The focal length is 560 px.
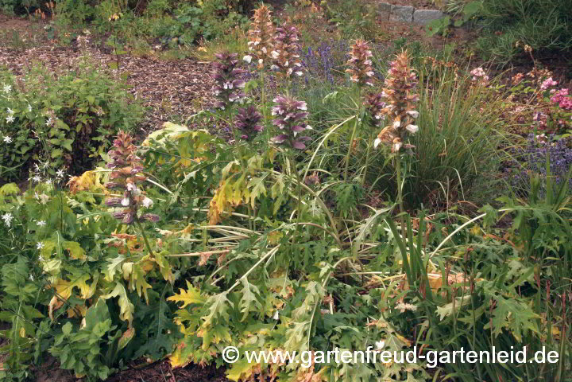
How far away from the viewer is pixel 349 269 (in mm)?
3150

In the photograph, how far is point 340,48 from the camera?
630 cm

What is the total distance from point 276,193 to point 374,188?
1241 mm

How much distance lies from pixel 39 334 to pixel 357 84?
2.07 m

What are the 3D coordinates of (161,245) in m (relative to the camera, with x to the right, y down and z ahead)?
(-0.66, 0.29, 3.02)

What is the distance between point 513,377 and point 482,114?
107 inches

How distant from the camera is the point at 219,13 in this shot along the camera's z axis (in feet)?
26.8

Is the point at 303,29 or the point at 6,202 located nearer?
the point at 6,202

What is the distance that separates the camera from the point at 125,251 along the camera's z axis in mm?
2982

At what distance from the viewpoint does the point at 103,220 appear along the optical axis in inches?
123

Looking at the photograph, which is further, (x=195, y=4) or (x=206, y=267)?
(x=195, y=4)

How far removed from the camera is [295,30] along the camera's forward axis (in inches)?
125

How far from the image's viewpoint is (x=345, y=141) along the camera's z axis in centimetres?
435

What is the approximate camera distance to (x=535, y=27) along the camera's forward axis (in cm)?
608

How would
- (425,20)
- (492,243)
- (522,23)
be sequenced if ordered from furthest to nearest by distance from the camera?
(425,20), (522,23), (492,243)

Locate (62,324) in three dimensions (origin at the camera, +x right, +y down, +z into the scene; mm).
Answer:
(-1152, 685, 2908)

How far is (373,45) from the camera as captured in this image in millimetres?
6250

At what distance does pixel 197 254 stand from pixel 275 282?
1.41 ft

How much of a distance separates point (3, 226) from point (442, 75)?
432 centimetres

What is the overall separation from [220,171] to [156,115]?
211cm

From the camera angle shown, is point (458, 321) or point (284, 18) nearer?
point (458, 321)

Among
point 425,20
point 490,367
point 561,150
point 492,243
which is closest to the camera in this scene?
point 490,367

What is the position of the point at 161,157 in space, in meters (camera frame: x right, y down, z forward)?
(-0.79, -0.22, 3.60)
